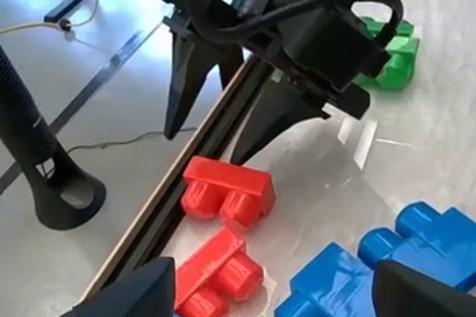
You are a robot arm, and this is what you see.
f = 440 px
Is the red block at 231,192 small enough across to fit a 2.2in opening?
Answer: yes
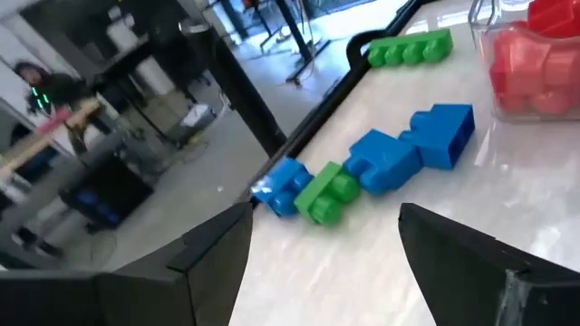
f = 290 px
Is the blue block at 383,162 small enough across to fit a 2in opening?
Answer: no
